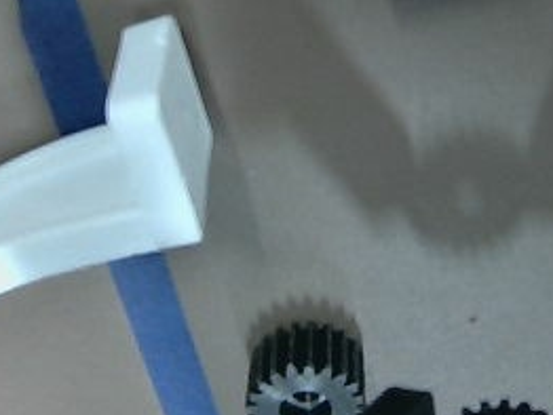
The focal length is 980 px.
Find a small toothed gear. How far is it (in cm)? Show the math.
Location: (309, 386)
Edge pixels: (250, 387), (364, 387)
Apparent size = 364 - 250 = 114 px
Real size ≈ 2.0 cm
Distance = focal length · real size / apparent size = 980 · 2.0 / 114 = 17.2 cm
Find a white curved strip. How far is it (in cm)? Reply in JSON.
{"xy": [106, 192], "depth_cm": 14.4}
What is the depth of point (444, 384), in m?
0.190
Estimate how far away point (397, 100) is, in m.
0.161
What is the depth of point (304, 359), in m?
0.173
